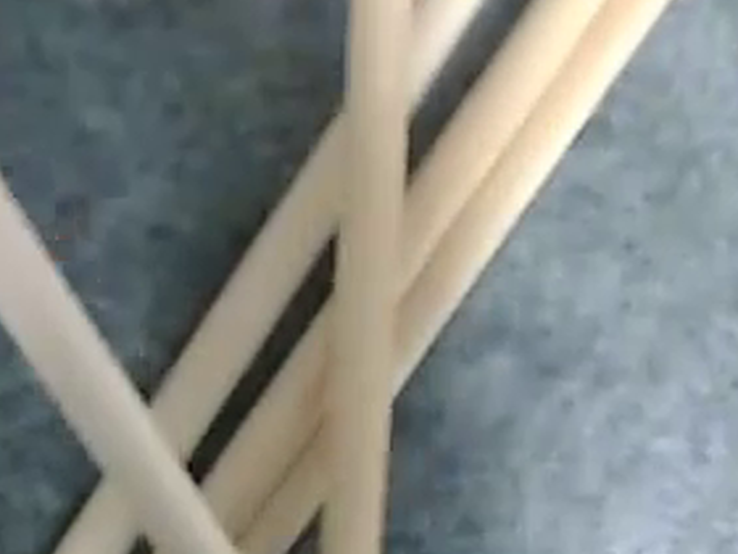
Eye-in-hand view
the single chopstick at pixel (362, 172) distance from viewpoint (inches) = 4.2
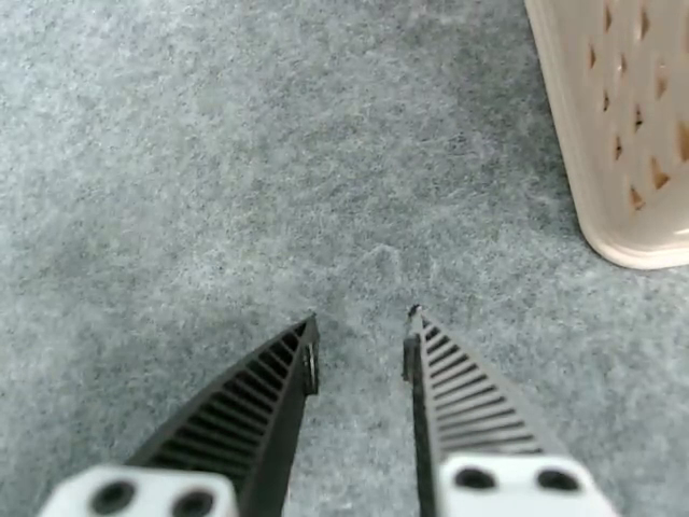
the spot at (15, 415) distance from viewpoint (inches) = 7.2
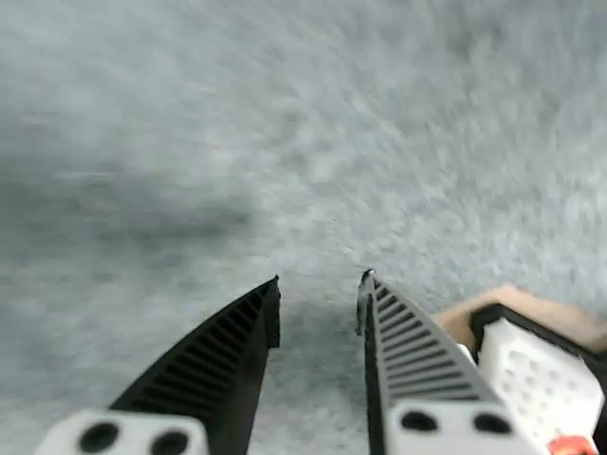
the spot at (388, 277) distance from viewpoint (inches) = 7.4
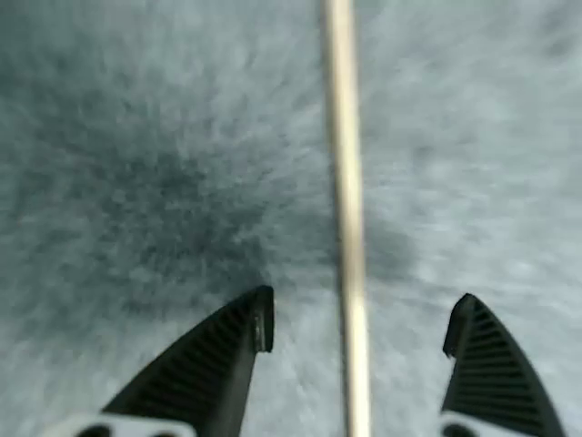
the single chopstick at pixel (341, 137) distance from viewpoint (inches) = 4.8
